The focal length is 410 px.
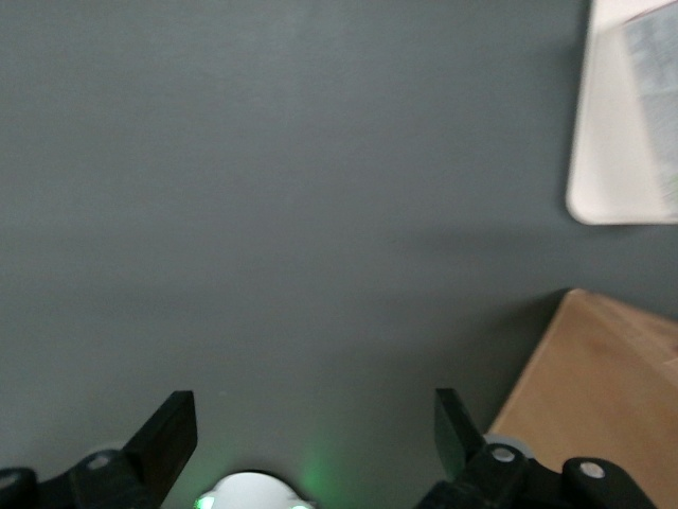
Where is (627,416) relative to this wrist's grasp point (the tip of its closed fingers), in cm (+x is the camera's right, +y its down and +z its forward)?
(25.5, 8.0, 18.4)

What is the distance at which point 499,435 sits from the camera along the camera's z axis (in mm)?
554

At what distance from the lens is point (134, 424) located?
2.151 ft

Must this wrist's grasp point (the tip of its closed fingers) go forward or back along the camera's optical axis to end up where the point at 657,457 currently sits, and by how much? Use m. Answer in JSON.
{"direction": "forward", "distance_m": 0.146}

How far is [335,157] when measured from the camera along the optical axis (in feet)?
1.587

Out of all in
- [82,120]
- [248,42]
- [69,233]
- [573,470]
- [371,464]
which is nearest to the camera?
[573,470]

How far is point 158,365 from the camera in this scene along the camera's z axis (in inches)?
24.06

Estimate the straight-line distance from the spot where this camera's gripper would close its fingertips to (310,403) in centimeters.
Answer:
47.0

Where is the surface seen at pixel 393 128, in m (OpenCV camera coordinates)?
(0.059, -0.149, 0.466)

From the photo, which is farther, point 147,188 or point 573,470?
point 147,188

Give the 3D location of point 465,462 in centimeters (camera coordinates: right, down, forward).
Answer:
(3.3, 5.4, 10.9)

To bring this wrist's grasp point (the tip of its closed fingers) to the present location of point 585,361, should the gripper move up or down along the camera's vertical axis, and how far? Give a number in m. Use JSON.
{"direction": "down", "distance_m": 0.053}

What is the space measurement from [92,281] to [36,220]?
108 millimetres

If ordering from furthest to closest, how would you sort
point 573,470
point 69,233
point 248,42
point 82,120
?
point 69,233 > point 82,120 > point 248,42 > point 573,470

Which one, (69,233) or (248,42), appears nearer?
(248,42)

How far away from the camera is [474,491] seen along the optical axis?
8.5 cm

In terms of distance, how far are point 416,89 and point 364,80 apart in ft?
0.191

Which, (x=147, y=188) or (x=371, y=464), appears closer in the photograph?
(x=147, y=188)

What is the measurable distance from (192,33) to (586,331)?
544 mm

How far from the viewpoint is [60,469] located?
0.707 m

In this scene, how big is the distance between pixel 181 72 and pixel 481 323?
1.565 feet

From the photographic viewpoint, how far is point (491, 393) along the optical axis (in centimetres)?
56.6

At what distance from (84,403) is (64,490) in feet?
2.210

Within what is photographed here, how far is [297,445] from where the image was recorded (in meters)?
0.633

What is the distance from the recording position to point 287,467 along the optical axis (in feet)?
2.131

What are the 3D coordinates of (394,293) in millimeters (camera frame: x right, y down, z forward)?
(68, 43, 532)

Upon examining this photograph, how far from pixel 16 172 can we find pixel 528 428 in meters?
0.725
